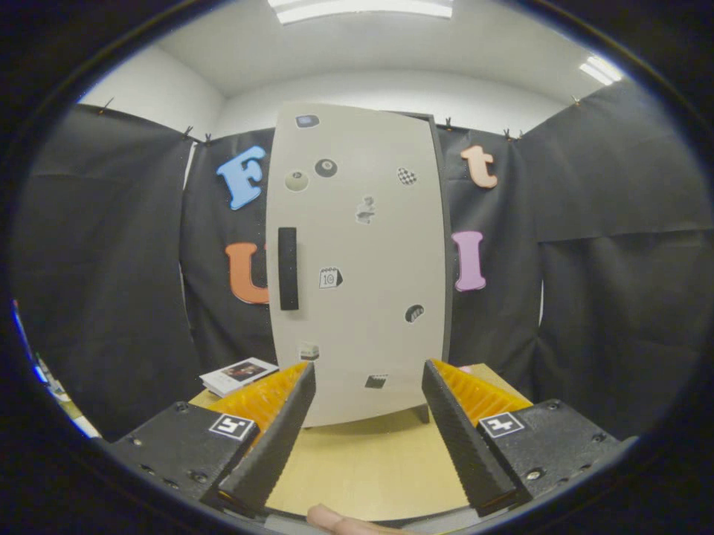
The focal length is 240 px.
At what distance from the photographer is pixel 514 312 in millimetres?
994

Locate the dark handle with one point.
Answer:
(288, 268)

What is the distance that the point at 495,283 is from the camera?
1.01 metres

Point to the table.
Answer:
(363,468)

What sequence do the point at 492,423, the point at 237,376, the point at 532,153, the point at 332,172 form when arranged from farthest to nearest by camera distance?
the point at 532,153 > the point at 237,376 > the point at 332,172 > the point at 492,423

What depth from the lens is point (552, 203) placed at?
0.85 meters

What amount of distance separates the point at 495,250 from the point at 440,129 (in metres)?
0.77

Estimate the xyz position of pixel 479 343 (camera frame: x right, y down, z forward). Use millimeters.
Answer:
(588, 416, 1014)

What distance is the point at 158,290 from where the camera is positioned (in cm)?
83.5

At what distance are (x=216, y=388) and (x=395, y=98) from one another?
1779mm

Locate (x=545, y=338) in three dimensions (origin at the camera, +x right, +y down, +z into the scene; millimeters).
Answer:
(949, 399, 905)

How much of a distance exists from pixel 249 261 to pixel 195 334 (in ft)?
1.77

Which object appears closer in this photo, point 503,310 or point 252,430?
point 252,430

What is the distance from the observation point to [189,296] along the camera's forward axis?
99.2 centimetres

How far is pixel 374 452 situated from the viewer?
1.423 ft

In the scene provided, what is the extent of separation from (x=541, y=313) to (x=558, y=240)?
0.43 metres

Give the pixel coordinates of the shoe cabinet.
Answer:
(358, 276)

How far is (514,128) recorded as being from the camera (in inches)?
39.75

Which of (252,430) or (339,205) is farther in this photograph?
(339,205)

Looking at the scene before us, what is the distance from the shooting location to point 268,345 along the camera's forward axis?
1010 mm
